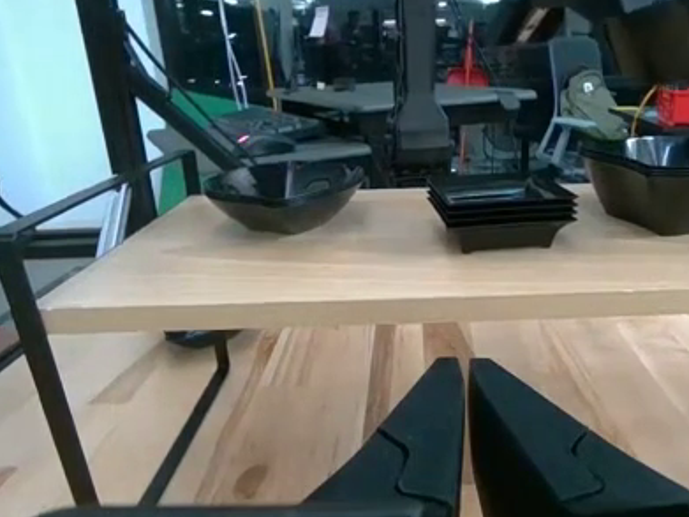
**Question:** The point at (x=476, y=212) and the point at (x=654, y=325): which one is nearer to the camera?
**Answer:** the point at (x=476, y=212)

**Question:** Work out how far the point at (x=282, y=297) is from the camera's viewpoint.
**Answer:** 240 millimetres

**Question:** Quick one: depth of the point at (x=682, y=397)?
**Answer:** 388 millimetres

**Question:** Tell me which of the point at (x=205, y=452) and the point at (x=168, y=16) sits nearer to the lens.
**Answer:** the point at (x=205, y=452)

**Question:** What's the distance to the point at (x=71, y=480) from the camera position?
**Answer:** 272 millimetres

